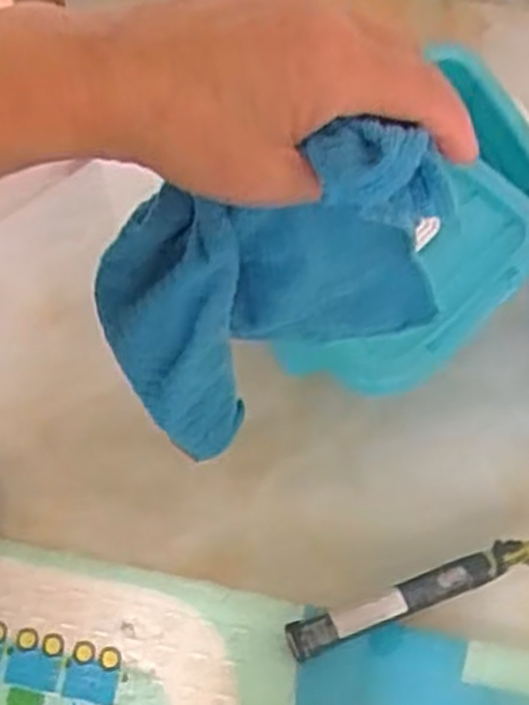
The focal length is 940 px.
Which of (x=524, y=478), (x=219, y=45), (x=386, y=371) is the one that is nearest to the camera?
(x=219, y=45)

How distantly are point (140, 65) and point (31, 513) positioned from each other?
0.506m

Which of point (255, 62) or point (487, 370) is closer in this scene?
point (255, 62)

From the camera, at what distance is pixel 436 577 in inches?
27.17

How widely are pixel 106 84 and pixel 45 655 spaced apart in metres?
0.500

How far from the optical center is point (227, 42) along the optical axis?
1.020 ft

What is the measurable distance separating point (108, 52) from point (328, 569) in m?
0.509

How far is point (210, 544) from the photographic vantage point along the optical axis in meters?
0.730

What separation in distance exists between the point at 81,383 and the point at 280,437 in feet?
0.560

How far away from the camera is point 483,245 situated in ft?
2.303

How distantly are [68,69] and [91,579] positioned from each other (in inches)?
19.04

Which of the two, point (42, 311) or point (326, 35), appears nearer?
point (326, 35)

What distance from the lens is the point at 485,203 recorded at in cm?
71.2

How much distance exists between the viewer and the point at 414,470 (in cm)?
77.1

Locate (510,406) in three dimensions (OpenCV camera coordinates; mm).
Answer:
(202, 48, 786)

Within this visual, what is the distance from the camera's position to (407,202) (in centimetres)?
34.9

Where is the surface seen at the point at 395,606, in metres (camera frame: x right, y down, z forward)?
(0.097, 0.188, 0.676)

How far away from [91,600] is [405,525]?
0.256m

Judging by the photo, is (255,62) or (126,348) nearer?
(255,62)

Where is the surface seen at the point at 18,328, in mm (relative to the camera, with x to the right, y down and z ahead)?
(-210, -18, 806)

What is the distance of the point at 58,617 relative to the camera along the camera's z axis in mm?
689

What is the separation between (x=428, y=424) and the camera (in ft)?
2.587

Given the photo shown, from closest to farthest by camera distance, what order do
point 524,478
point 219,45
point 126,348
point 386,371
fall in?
point 219,45
point 126,348
point 386,371
point 524,478
